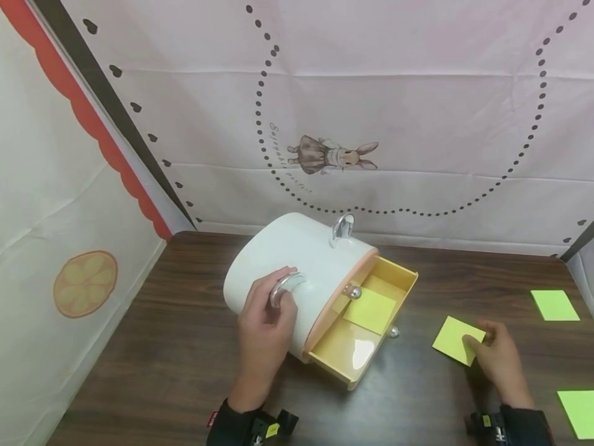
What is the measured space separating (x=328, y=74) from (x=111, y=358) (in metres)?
0.702

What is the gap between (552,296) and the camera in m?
0.582

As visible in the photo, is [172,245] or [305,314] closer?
[305,314]

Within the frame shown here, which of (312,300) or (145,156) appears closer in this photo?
(312,300)

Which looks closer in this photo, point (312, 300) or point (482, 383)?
point (312, 300)

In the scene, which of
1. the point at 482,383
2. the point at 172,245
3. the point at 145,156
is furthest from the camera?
the point at 172,245

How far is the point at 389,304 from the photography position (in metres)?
0.539

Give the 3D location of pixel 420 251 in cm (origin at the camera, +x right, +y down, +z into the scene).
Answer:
(32.7, 8.5, 76.3)

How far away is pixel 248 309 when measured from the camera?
385 mm

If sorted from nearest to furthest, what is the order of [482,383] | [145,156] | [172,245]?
[482,383] < [145,156] < [172,245]

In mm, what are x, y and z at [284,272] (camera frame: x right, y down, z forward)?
(-15, 71, 397)

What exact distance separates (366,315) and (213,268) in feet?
1.311

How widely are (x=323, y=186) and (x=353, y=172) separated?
7.4 centimetres

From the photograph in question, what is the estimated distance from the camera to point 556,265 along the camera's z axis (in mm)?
644

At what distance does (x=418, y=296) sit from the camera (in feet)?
2.109

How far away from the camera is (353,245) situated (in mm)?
472

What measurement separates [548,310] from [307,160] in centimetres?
61.1

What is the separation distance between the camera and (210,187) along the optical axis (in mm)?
698

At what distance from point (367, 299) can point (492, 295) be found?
1.011 ft

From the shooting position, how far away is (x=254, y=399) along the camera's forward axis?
0.375 metres

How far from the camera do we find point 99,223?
0.610m

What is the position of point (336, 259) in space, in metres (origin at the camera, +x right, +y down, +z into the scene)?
(0.060, 0.060, 0.444)

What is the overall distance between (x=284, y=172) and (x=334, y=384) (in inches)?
18.07
